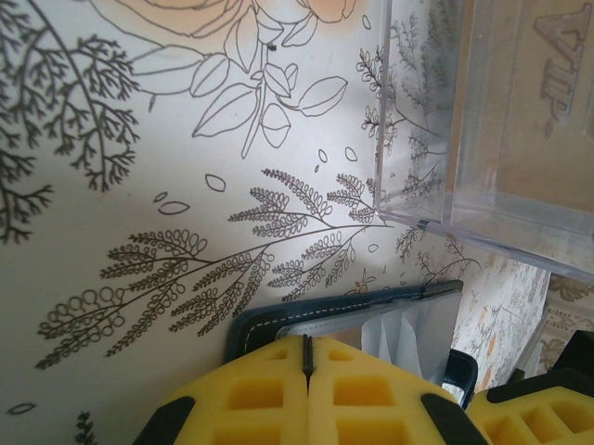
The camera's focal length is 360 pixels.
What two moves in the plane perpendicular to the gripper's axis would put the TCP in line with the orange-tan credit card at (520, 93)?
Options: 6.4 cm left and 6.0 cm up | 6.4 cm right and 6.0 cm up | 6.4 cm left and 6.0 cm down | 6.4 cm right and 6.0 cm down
6.4 cm right and 6.0 cm up
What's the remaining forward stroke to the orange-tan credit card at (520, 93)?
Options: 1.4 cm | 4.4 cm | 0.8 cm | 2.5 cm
4.4 cm
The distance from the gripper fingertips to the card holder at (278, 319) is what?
1.2 cm.
